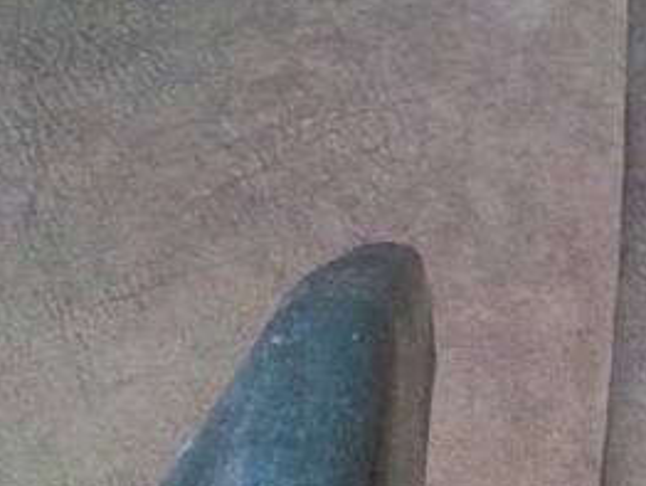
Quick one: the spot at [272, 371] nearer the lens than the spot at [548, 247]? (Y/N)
Y

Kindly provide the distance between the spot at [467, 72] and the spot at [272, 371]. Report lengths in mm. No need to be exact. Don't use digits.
three hundred seven millimetres

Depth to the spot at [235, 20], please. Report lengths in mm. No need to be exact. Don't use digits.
three hundred fifty millimetres

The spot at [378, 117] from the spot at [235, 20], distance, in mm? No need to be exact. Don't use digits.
fifty-nine millimetres

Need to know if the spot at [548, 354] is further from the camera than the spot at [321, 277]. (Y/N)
Y

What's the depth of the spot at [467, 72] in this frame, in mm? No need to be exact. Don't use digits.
three hundred sixty-two millimetres

